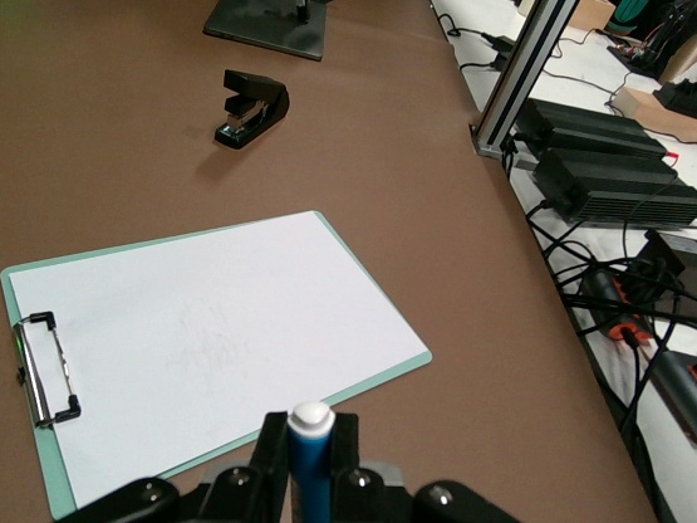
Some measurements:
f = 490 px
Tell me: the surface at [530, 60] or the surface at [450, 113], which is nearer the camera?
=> The surface at [530, 60].
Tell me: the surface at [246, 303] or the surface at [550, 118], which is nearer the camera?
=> The surface at [246, 303].
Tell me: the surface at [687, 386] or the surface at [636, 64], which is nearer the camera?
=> The surface at [687, 386].
